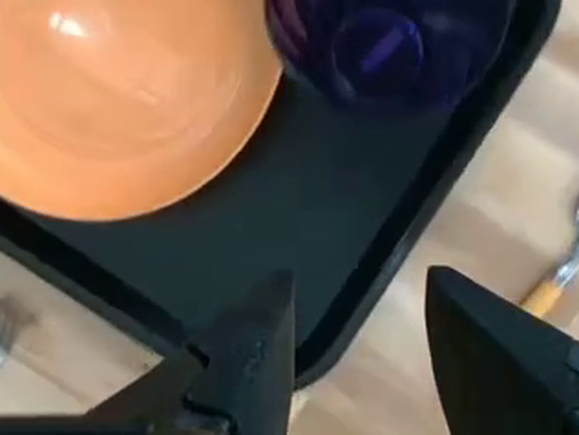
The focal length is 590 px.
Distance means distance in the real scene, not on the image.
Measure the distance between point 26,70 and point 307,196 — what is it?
20.6cm

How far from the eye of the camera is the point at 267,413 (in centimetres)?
7.4

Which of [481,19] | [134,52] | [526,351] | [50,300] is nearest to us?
[526,351]

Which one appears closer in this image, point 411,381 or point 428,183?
point 428,183

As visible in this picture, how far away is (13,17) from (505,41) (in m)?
0.320

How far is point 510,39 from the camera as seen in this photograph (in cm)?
35.3

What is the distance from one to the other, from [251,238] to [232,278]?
3.0 cm

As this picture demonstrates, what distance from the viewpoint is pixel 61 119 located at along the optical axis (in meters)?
0.396

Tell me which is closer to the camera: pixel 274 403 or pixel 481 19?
pixel 274 403

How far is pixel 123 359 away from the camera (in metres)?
0.419

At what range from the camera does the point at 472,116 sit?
0.361 metres

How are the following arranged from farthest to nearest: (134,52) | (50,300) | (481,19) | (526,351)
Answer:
(50,300), (134,52), (481,19), (526,351)

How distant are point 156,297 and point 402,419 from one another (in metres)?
0.185

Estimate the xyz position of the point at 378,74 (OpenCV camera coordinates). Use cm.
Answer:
(5.7, -9.1, 37.0)

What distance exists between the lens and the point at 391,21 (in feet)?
1.192

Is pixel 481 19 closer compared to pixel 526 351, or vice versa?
pixel 526 351

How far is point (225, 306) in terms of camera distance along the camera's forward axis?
404mm

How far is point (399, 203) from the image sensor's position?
0.379 meters

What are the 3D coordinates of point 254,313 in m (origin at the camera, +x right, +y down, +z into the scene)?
(-0.005, 0.013, 0.083)

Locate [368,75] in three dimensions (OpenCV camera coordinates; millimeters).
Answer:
(50, -90, 370)

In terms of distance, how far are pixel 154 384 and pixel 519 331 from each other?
4.7 centimetres

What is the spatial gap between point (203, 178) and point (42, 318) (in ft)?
0.548

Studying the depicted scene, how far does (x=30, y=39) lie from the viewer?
39.3cm
